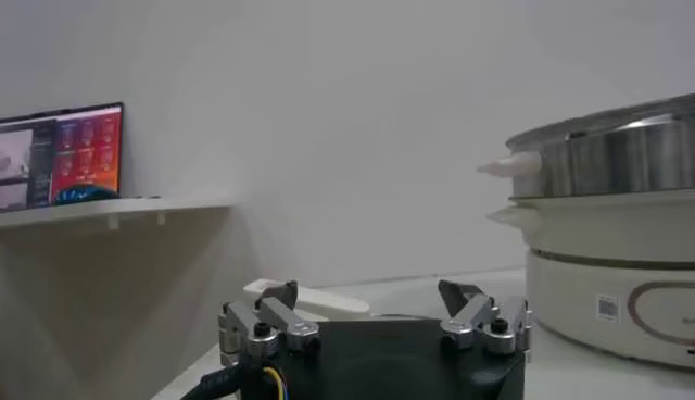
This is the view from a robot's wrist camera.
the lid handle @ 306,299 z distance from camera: 15.2in
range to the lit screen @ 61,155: 31.3in
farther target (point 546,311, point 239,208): Point 239,208
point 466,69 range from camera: 27.4in
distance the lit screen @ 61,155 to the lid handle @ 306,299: 29.6in
